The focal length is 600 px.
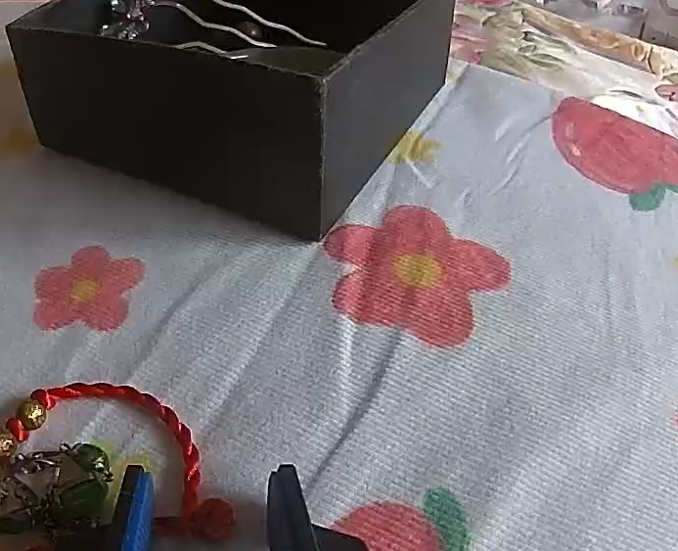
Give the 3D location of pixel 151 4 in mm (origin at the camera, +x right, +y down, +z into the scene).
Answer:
(-70, -111, 216)

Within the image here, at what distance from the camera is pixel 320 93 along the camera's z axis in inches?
5.76

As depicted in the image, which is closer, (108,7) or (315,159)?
(315,159)

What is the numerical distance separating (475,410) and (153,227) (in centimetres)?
11.2

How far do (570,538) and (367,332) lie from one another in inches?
2.94

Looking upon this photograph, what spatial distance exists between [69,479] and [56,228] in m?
0.095

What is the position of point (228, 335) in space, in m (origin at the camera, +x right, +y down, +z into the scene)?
(-0.029, 0.016, 0.156)

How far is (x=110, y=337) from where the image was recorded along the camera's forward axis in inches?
6.01

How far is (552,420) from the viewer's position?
0.144 meters

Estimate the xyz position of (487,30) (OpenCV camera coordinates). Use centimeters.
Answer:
(28.8, -44.6, 102.5)

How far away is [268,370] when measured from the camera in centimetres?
14.9

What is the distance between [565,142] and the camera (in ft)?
0.785

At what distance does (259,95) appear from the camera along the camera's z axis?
0.502ft

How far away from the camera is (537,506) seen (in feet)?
0.418

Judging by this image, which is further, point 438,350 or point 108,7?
point 108,7

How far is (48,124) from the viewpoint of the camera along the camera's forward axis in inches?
8.04

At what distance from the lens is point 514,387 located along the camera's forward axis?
0.494 ft

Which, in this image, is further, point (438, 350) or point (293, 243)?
point (293, 243)

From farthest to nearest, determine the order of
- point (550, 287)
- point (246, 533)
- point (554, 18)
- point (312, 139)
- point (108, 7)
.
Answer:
1. point (554, 18)
2. point (108, 7)
3. point (550, 287)
4. point (312, 139)
5. point (246, 533)

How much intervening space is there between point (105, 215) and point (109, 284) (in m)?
0.033

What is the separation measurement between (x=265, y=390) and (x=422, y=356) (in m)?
0.042

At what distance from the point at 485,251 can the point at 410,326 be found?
42mm

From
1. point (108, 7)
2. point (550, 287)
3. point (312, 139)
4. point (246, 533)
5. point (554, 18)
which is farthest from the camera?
point (554, 18)
